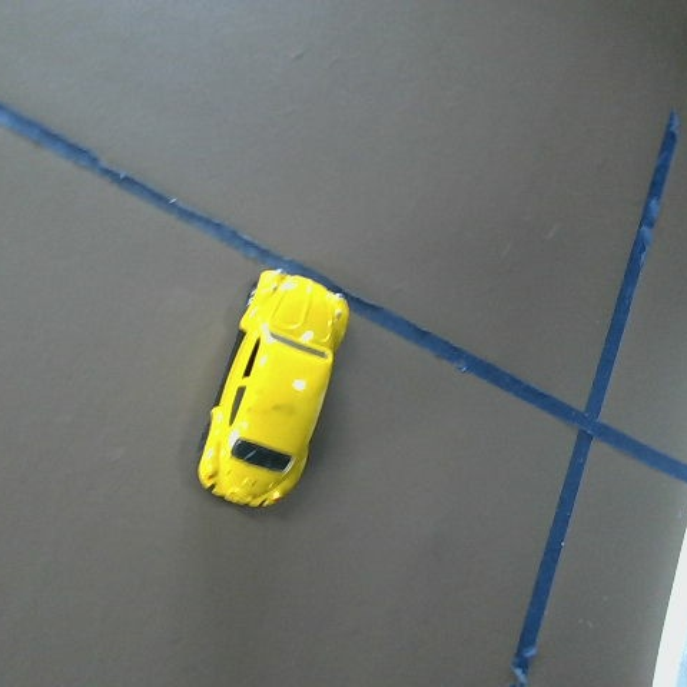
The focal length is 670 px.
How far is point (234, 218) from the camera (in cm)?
33.0
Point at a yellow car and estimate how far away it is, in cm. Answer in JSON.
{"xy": [256, 437], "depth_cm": 28.7}
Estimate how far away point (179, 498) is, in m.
0.302
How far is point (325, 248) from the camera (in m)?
0.341
